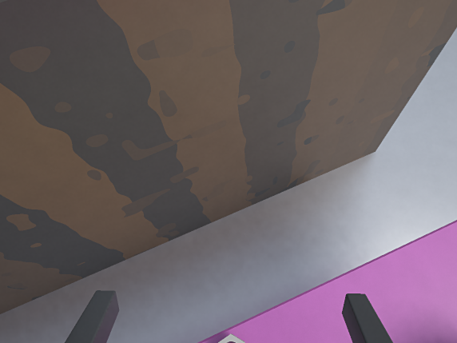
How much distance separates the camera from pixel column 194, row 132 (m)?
0.63 meters
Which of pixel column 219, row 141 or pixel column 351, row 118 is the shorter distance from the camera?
pixel column 219, row 141
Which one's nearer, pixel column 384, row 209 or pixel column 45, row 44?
pixel column 45, row 44
